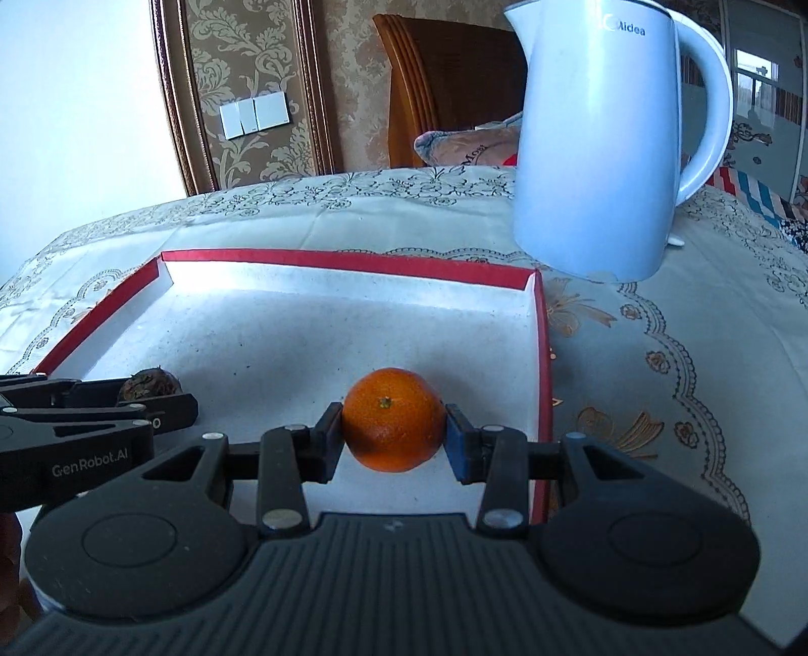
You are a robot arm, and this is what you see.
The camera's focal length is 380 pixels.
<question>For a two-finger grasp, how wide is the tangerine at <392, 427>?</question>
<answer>~36 millimetres</answer>
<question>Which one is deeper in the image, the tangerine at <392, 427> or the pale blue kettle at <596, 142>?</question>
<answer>the pale blue kettle</answer>
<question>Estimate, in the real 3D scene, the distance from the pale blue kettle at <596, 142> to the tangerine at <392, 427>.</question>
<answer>~242 millimetres</answer>
